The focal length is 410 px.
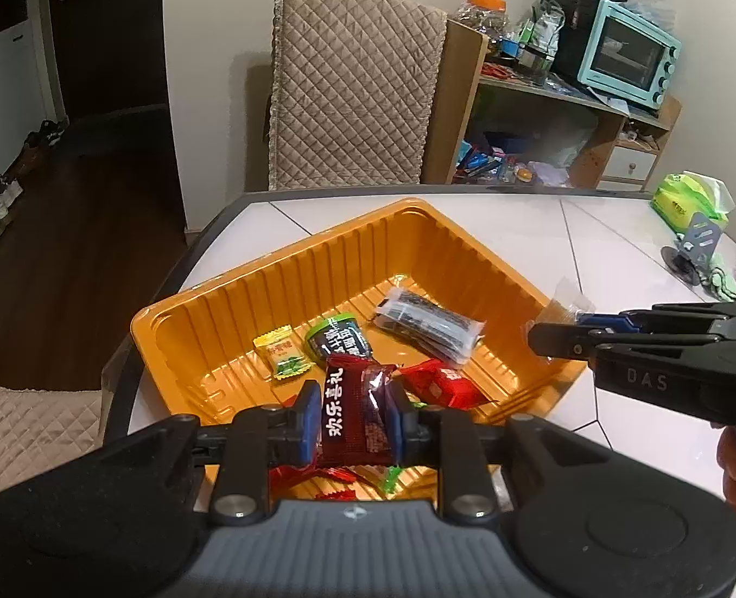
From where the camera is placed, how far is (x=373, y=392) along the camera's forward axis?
0.154m

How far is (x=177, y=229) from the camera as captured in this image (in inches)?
57.96

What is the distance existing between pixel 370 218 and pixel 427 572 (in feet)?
1.032

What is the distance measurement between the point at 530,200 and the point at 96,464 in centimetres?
59.5

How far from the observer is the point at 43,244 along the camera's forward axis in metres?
1.333

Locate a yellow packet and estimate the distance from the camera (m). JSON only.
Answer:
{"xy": [282, 356], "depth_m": 0.300}

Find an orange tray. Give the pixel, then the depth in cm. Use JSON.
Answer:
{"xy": [278, 296], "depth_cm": 30.9}

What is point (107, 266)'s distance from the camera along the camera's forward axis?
1.300 metres

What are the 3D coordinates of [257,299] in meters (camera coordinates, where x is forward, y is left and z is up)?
(0.296, 0.083, -0.001)

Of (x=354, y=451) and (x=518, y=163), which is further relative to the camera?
(x=518, y=163)

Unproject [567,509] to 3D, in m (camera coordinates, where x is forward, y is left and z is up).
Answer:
(0.055, -0.034, -0.035)

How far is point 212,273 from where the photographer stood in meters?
0.368

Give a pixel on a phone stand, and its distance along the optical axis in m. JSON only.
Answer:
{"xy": [693, 249], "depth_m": 0.464}

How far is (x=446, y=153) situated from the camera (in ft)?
3.326

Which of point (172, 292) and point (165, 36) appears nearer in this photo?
point (172, 292)

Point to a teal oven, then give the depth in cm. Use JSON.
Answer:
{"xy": [626, 59], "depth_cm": 95.0}

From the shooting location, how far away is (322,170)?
107.2 cm

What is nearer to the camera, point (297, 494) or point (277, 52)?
point (297, 494)

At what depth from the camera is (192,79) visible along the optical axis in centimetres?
101.0

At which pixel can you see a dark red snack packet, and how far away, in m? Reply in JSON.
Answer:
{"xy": [360, 418], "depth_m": 0.149}

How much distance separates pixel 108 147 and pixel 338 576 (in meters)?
2.547

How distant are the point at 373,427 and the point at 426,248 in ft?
0.827

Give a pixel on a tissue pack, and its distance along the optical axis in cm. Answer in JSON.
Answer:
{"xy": [691, 203], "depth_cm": 54.4}
